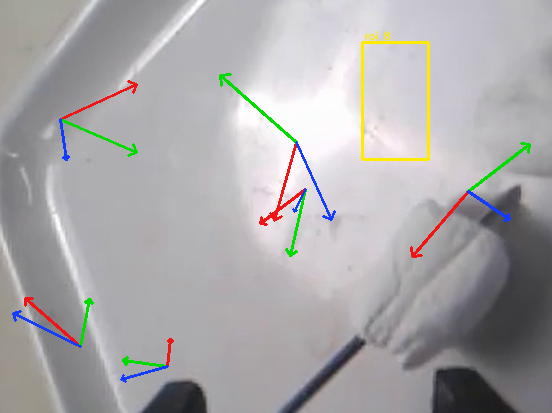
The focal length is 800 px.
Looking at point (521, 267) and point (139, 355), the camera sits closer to point (521, 267).
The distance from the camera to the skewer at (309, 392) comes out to 6.8 inches.
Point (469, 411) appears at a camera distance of 3.9 inches.
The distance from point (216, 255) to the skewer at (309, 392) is 1.5 inches.
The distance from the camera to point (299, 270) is 6.7 inches.
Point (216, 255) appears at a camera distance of 7.5 inches.
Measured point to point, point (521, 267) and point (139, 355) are 4.6 inches apart.
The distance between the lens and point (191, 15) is 7.4 inches.
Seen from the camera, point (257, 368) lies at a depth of 7.2 inches.
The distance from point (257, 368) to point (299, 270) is 1.1 inches.
